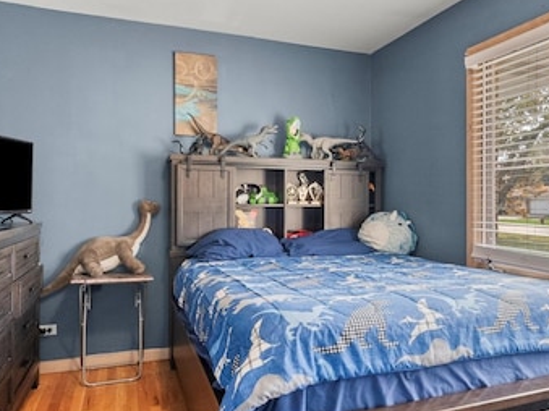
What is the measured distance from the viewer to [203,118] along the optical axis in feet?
12.6

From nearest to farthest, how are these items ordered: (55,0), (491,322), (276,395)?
(276,395) < (491,322) < (55,0)

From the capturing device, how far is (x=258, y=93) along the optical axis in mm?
3976

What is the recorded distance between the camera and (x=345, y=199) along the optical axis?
392 centimetres

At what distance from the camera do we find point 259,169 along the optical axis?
3.84 metres

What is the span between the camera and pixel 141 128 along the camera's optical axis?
12.2 feet

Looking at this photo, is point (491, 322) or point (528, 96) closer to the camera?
point (491, 322)

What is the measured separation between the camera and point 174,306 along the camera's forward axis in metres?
3.41

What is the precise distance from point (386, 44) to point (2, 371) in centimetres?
351

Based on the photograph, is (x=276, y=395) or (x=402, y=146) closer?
(x=276, y=395)

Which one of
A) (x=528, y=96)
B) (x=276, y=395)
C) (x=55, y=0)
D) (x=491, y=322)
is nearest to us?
(x=276, y=395)

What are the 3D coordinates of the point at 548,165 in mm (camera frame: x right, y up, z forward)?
(1478, 214, 2415)

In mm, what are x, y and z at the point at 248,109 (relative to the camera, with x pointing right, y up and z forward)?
(-194, 792, 3956)

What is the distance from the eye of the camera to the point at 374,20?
3517mm

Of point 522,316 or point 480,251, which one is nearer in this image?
point 522,316

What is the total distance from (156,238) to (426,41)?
252 cm

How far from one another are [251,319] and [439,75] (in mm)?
2493

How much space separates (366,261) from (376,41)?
1966 millimetres

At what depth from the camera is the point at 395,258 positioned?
10.9 feet

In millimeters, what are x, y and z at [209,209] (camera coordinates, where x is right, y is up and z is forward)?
(-461, -30, 3593)

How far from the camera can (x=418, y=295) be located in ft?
6.08

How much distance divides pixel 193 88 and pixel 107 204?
1.10 meters

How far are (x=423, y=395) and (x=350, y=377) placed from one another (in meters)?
0.30
